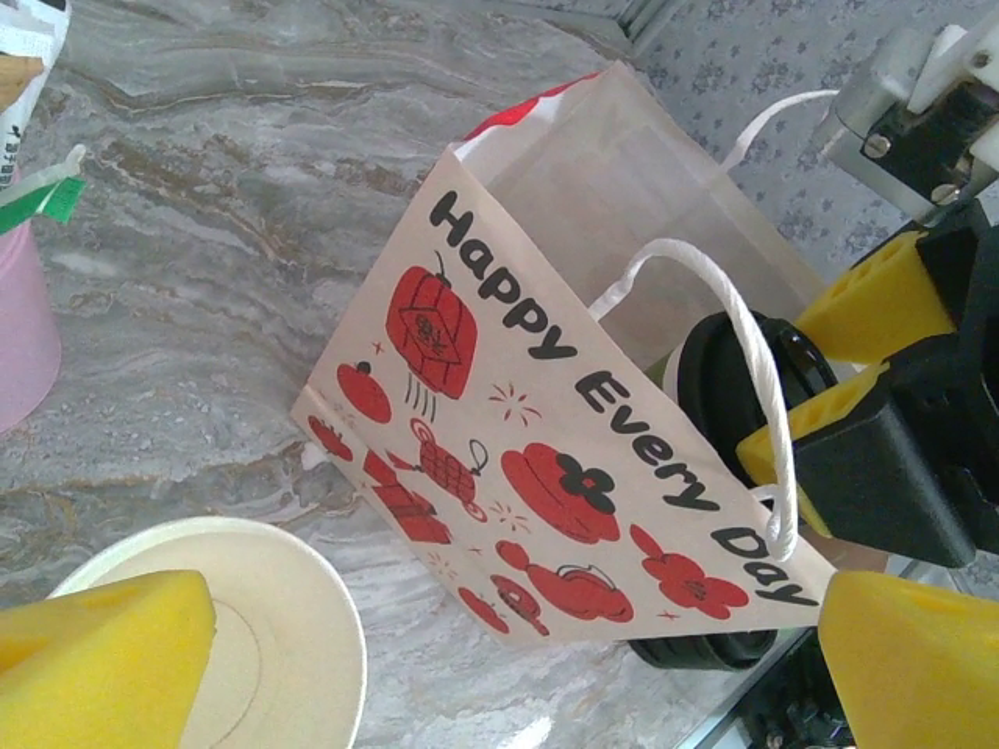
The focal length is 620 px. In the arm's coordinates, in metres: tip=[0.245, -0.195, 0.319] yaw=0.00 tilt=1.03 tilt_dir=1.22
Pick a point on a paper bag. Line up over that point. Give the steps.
Paper bag: at (547, 470)
Where the gripper would land: (304, 654)
Error right in the image ~ 0.080 m
Error up in the image ~ 0.070 m
Image right, in the arm's axes = (cos(yaw), sin(yaw)) = (cos(0.00), sin(0.00)) = (1.000, 0.000)
Image up, in the arm's axes = (-sin(yaw), cos(yaw)) = (0.000, 1.000)
Move = error right * image right + error up * image up = 0.080 * (1.000, 0.000) + 0.070 * (0.000, 1.000) = (0.080, 0.070) m
Target = tip + move = (0.245, -0.195) + (0.080, 0.070) = (0.325, -0.125) m
Length of the move = sqrt(0.080**2 + 0.070**2) = 0.106 m
Lined up before the move (within 0.02 m)? 0.106 >= 0.02, so no
